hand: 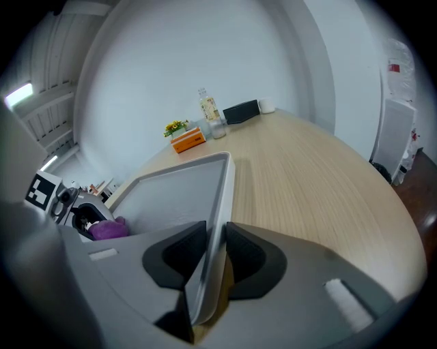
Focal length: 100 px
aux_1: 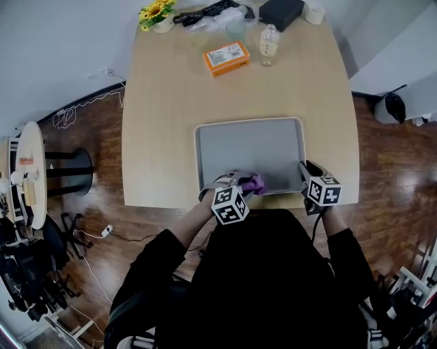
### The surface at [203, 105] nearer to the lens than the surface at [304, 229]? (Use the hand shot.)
Nope

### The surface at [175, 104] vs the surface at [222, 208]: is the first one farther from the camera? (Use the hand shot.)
Yep

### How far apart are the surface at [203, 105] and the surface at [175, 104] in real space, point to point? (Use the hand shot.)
62.4 centimeters

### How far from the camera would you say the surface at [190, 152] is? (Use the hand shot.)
43.2 centimeters

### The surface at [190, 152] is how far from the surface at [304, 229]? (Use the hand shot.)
43.5 centimeters

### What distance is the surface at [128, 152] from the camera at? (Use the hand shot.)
124.3 centimeters

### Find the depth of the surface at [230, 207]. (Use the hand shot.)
13.5 centimeters

